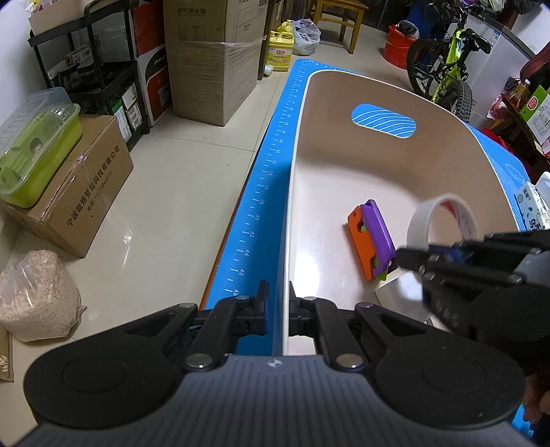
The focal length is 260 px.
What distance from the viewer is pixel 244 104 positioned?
3.457 ft

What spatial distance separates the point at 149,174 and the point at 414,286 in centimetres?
85.6

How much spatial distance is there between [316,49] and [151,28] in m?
1.314

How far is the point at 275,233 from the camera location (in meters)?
0.252

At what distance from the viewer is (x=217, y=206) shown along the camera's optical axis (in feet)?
2.576

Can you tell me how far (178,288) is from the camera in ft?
2.131

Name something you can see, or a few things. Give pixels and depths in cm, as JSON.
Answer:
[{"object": "blue mat", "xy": [261, 206], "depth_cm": 26.5}, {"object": "orange-and-purple toy", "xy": [373, 237], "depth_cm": 22.0}, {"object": "beige bin", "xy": [361, 172], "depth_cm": 30.3}]

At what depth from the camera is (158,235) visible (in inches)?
27.94

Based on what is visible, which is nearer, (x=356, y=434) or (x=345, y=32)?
(x=356, y=434)

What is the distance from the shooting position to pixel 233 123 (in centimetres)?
98.2

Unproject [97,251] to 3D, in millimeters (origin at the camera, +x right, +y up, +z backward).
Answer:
(-545, -79, -648)

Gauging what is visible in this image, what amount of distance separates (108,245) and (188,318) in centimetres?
75.5

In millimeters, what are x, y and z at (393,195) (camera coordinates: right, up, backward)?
(148, 39, -295)

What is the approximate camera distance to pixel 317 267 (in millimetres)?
235

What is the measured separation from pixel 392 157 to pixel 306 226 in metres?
0.146

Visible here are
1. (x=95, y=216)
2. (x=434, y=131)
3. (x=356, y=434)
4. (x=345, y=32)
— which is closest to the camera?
(x=356, y=434)

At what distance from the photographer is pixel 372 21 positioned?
2105 millimetres

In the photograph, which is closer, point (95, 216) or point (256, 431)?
point (256, 431)
